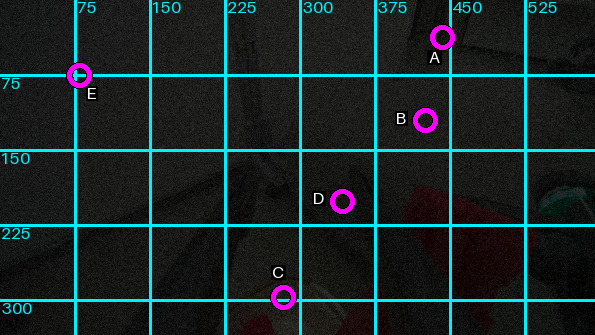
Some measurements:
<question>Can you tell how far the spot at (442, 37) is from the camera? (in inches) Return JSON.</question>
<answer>{"value_in": 147}</answer>
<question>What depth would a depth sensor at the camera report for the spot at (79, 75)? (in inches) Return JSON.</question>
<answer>{"value_in": 19}</answer>
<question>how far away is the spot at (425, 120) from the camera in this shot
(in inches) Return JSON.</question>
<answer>{"value_in": 22}</answer>
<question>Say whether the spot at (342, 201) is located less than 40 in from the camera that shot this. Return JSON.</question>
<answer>{"value": true}</answer>
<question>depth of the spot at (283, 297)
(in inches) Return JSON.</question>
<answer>{"value_in": 19}</answer>
